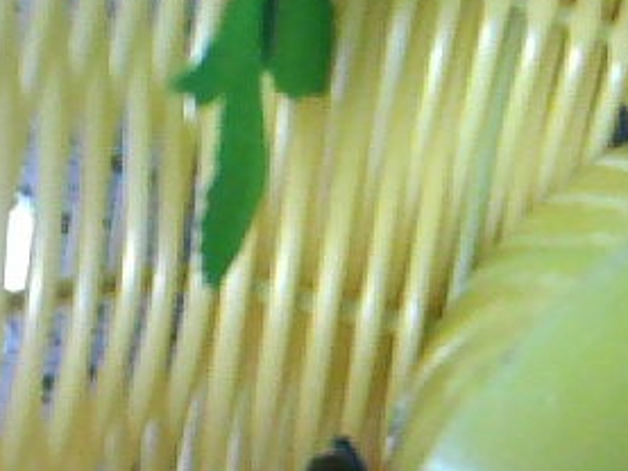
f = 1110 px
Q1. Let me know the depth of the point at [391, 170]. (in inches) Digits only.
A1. 5.4

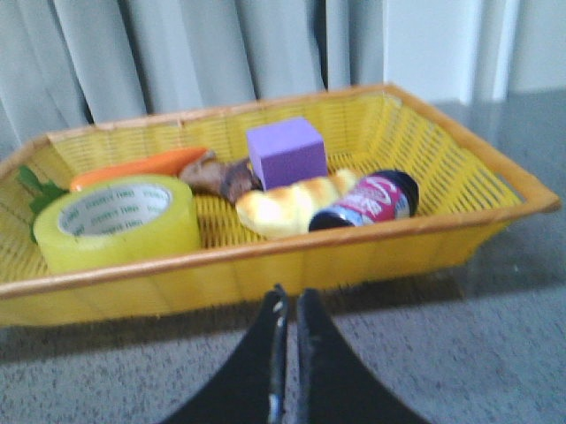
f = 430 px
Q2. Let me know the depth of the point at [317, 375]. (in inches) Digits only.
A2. 2.9

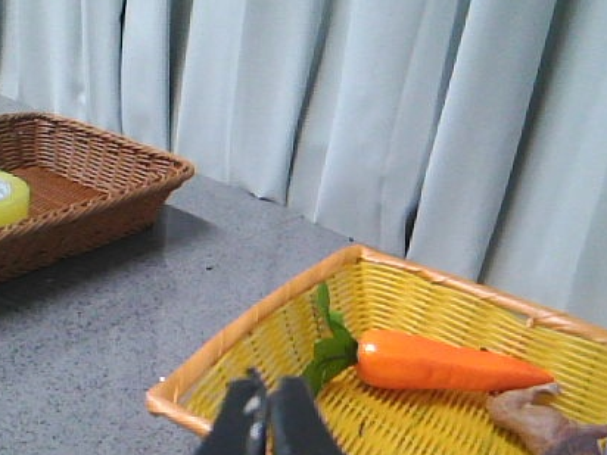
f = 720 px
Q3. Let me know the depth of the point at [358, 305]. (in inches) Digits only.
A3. 22.9

